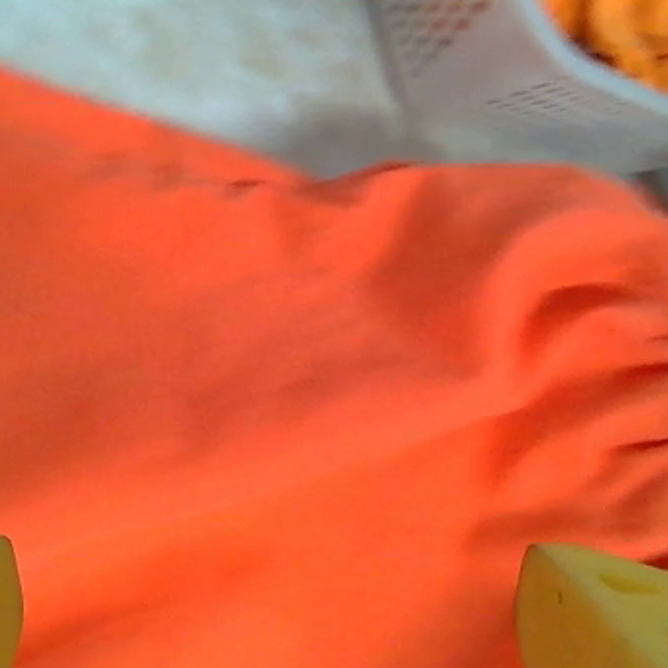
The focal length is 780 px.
fingertip closer (the white basket @ (479, 62) or the cloth @ (268, 416)): cloth
